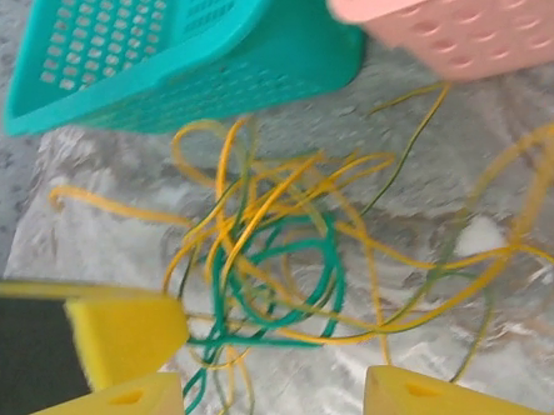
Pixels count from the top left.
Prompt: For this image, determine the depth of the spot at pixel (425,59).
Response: ~20.0 centimetres.

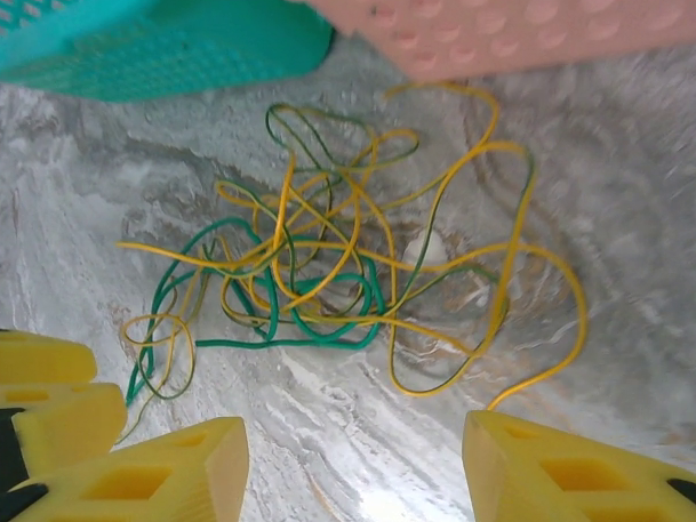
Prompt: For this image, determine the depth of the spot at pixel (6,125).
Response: ~45.0 centimetres.

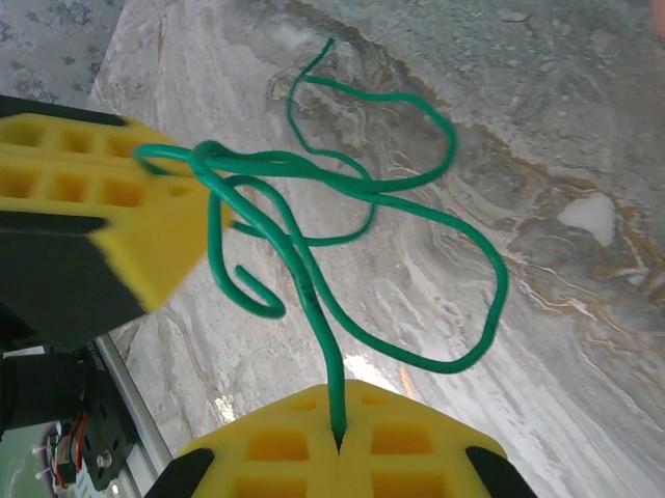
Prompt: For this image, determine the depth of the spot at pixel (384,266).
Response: ~21.8 centimetres.

